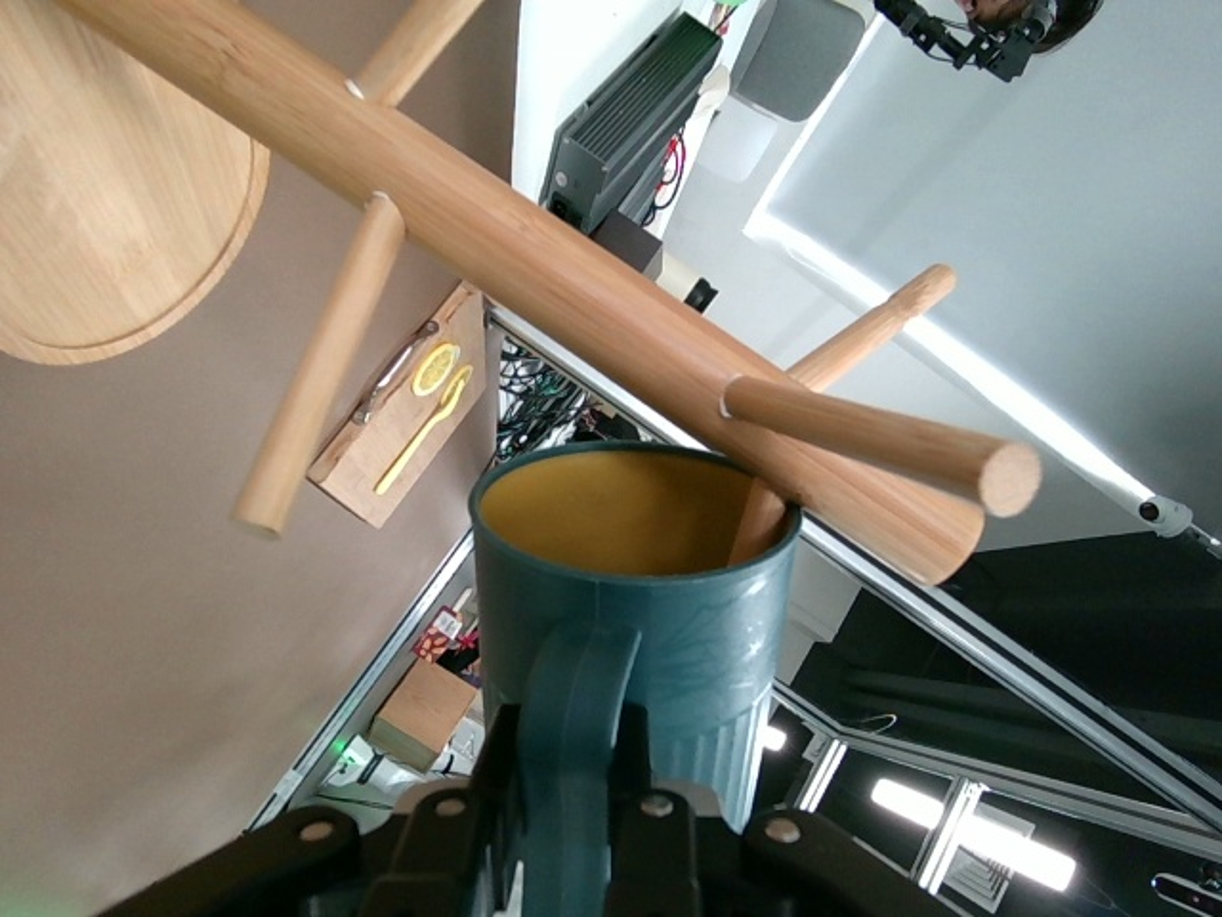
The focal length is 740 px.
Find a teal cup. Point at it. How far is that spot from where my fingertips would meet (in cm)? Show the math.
Where the fingertips would meet: pixel (570, 746), depth ≈ 16.4 cm
Teal cup: pixel (613, 600), depth ≈ 14.9 cm
Forward = object depth - fingertip depth = 14.9 - 16.4 = -1.5 cm
Right of the fingertips ≈ 1.0 cm
Down from the fingertips ≈ -3.5 cm
Distance = √(forward² + right² + down²) = √((-1.5)² + 1.0² + (-3.5)²) = 3.9 cm
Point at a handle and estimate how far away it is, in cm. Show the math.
Position in the image: (583, 663)
Edges: (520, 764), (606, 774)
Size in the image = √((606 - 520)² + (774 - 764)²) = 87 px
True size ≈ 1.6 cm
Distance from the camera = focal length × true size / size in the image = 740 × 1.6 / 87 = 13.6 cm
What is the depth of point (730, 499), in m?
0.204
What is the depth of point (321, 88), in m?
0.165
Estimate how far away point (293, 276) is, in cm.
42.4
